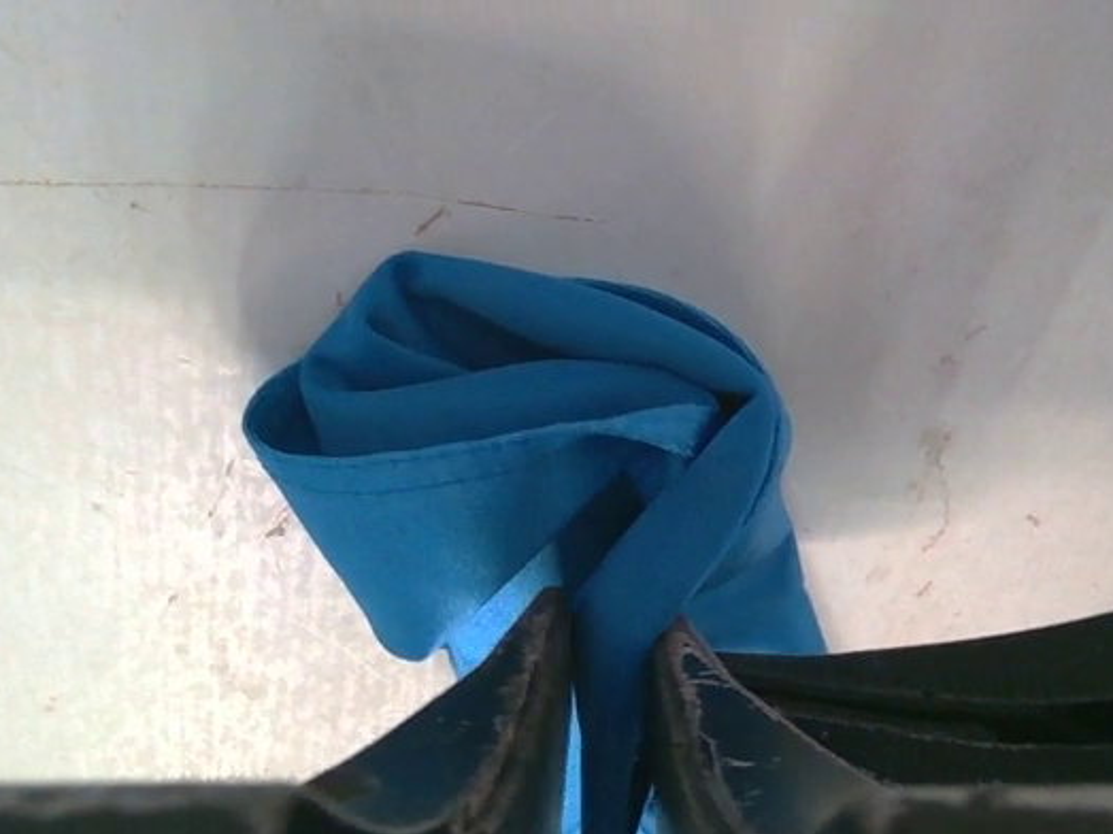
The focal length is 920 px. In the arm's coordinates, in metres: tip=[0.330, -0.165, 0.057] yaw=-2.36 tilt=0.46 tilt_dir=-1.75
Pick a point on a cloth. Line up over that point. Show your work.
Cloth: at (520, 435)
Where the gripper would land: (518, 474)
Error right in the picture: about -0.009 m
Error up in the picture: about 0.032 m
Picture right, in the arm's axes = (cos(yaw), sin(yaw)) = (cos(-2.36), sin(-2.36)) = (-0.710, -0.704)
Picture up, in the arm's axes = (-sin(yaw), cos(yaw)) = (0.704, -0.710)
Move = error right * picture right + error up * picture up = -0.009 * (-0.710, -0.704) + 0.032 * (0.704, -0.710) = (0.029, -0.016) m
New position = tip + move = (0.330, -0.165) + (0.029, -0.016) = (0.359, -0.181) m
Length of the move = sqrt(0.029^2 + (-0.016)^2) = 0.033 m
Lined up to begin with (within 0.02 m)? 0.033 >= 0.02, so no
